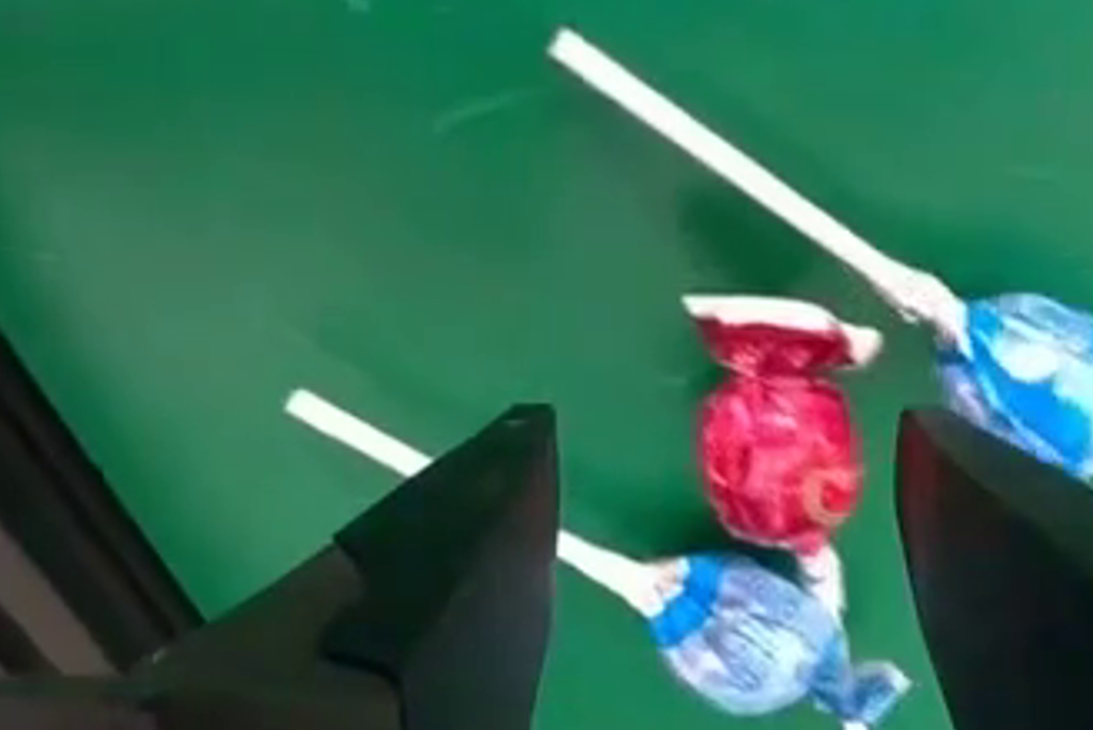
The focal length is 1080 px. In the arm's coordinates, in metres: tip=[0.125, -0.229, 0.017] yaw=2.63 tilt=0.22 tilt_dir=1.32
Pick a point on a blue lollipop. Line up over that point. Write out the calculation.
Blue lollipop: pixel (1051, 385)
Going straight down, the gripper lands at: (720, 345)
Gap right in the picture ≈ 0.035 m
Gap up in the picture ≈ 0.001 m
Picture right, in the arm's axes = (cos(yaw), sin(yaw)) = (cos(2.63), sin(2.63)) = (-0.872, 0.490)
Picture up, in the arm's axes = (-sin(yaw), cos(yaw)) = (-0.490, -0.872)
Move = gap right × picture right + gap up × picture up = 0.035 × (-0.872, 0.490) + 0.001 × (-0.490, -0.872) = (-0.031, 0.016) m
Target = tip + move = (0.125, -0.229) + (-0.031, 0.016) = (0.094, -0.213) m
Length of the move = √((-0.031)² + 0.016²) = 0.035 m
Lined up before moving (within 0.02 m)? 0.035 ≥ 0.02, so no
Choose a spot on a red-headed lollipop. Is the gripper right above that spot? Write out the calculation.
Red-headed lollipop: pixel (774, 455)
Going straight down, the gripper lands at: (720, 345)
Gap right in the picture ≈ 0.006 m
Gap up in the picture ≈ -0.011 m
Picture right, in the arm's axes = (cos(yaw), sin(yaw)) = (cos(2.63), sin(2.63)) = (-0.872, 0.490)
Picture up, in the arm's axes = (-sin(yaw), cos(yaw)) = (-0.490, -0.872)
Move = gap right × picture right + gap up × picture up = 0.006 × (-0.872, 0.490) + (-0.011) × (-0.490, -0.872) = (0.000, 0.013) m
Target = tip + move = (0.125, -0.229) + (0.000, 0.013) = (0.125, -0.216) m
Length of the move = √(0.000² + 0.013²) = 0.013 m
Lined up (within 0.02 m)? 0.013 < 0.02, so yes
